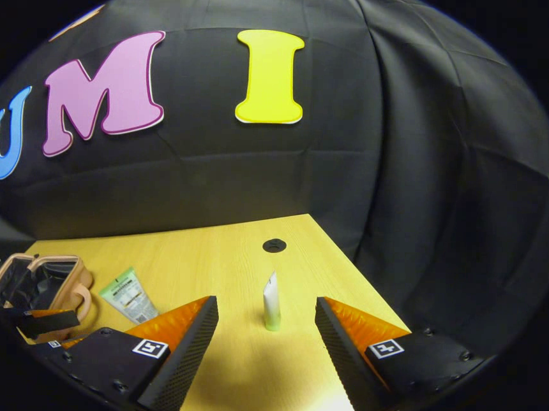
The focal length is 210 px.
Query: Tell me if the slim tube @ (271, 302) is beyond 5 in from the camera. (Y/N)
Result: Y
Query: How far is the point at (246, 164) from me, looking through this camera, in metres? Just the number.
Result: 0.486
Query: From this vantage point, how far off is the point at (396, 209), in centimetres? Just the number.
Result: 60.2
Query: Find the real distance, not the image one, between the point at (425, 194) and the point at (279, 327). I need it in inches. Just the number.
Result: 22.9
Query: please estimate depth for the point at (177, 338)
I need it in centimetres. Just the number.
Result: 7.7
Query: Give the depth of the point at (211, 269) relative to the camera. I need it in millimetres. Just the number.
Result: 388
